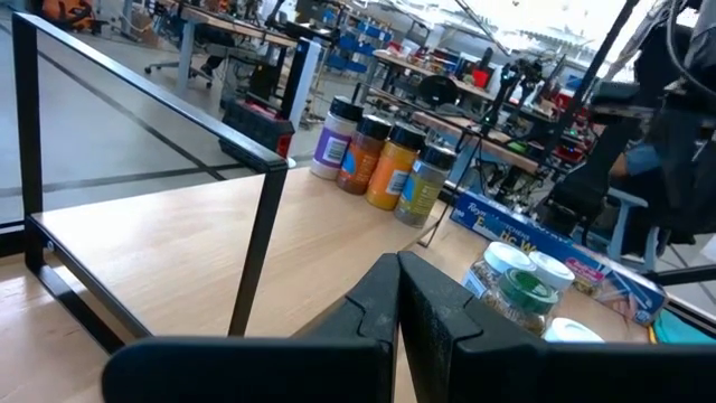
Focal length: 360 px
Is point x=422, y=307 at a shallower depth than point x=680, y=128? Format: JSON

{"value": true}

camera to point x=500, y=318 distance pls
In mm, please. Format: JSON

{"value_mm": 64}

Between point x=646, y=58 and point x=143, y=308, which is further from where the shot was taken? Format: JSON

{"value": "point x=646, y=58"}

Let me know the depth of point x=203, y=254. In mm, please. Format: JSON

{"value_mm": 280}

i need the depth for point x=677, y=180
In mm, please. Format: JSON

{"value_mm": 315}

